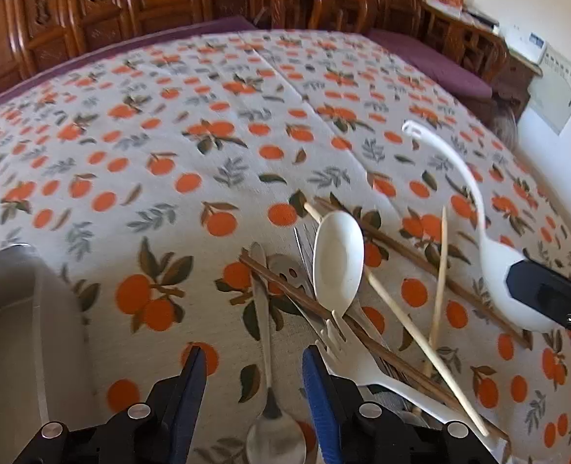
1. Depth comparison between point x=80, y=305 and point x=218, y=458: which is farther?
Farther: point x=80, y=305
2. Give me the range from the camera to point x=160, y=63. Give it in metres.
Point x=160, y=63 sits about 0.385 metres away.
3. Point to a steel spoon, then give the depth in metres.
x=272, y=415, 0.132 metres
